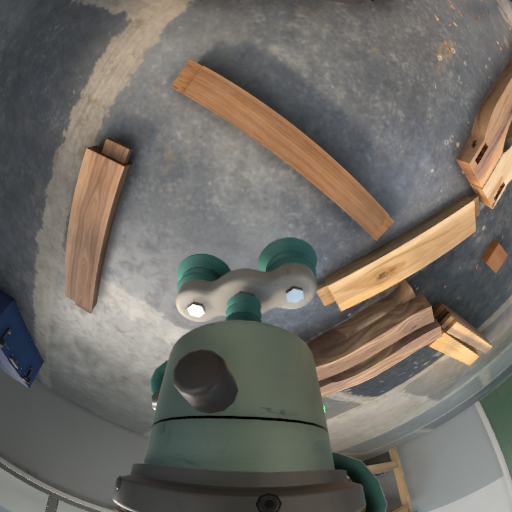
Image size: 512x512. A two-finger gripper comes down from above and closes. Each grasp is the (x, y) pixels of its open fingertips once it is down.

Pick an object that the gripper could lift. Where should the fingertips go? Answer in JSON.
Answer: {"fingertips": [[485, 267], [501, 242]]}

